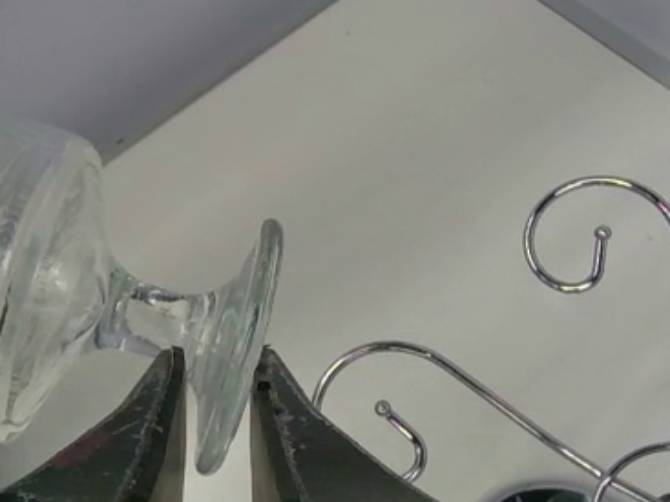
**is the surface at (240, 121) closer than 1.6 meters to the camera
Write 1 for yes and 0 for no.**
1

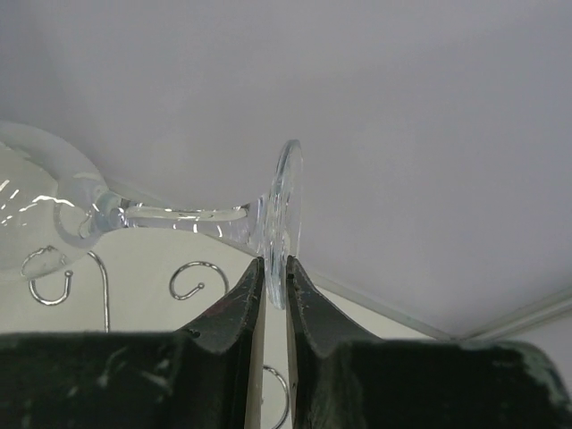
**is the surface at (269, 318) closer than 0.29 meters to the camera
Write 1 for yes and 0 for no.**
0

